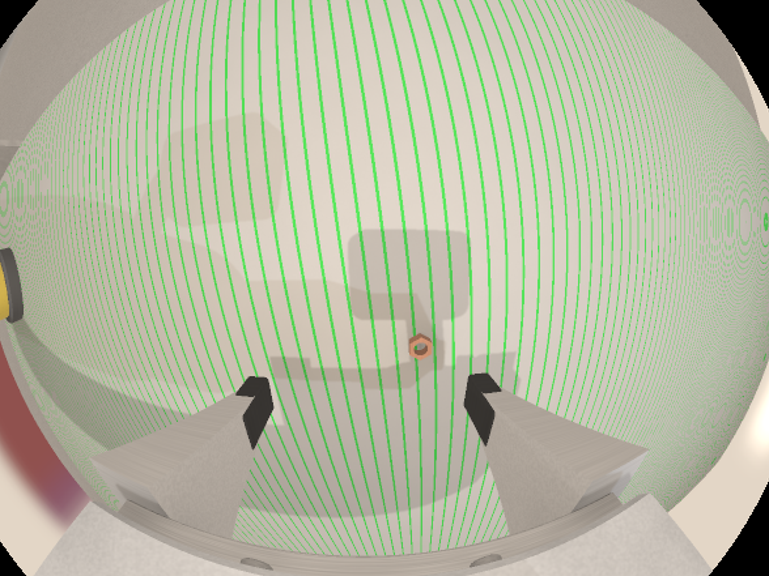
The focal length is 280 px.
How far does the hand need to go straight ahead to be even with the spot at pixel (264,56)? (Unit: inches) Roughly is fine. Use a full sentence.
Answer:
For the fingertips to be even with the spot at pixel (264,56), the arm must advance 1 in.
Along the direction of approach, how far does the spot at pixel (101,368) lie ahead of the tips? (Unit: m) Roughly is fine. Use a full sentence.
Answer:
Counting only the direction the gripper points, the spot at pixel (101,368) is ahead of the jaw tips by 0.04 m.
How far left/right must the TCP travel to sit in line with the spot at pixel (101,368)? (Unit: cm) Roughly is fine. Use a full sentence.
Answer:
The TCP must translate sideways to align with the spot at pixel (101,368), by 21 cm left.
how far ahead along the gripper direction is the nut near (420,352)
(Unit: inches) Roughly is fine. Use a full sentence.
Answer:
To be level with the nut near (420,352), the gripper must still advance 1 in.
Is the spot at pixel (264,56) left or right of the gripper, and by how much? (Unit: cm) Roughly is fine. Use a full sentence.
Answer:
I need to move sideways to line up with the spot at pixel (264,56), and the move is 5 cm left.
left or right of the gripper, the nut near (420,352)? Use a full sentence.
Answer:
In this image, the nut near (420,352) sits on the gripper's right.
